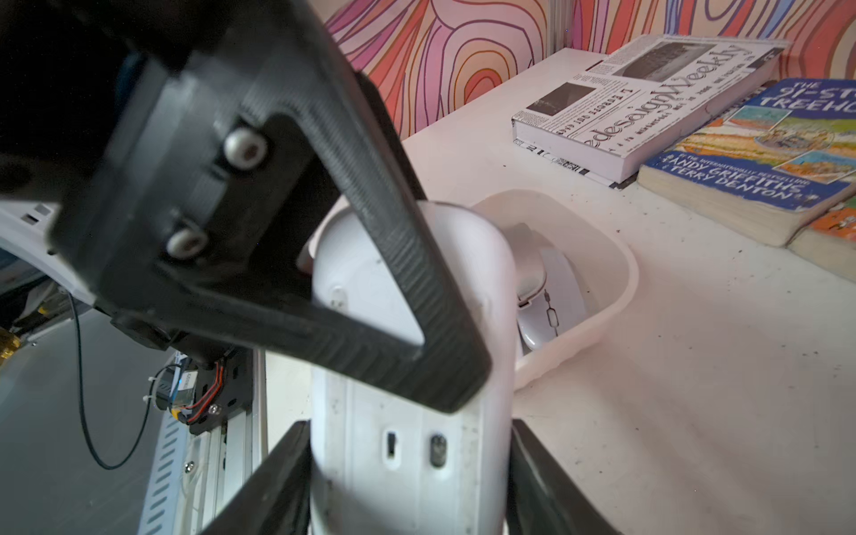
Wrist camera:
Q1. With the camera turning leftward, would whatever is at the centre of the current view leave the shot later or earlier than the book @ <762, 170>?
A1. later

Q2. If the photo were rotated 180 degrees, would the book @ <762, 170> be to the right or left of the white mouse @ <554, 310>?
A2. left

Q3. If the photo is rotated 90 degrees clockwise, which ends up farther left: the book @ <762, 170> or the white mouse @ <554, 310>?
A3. the white mouse

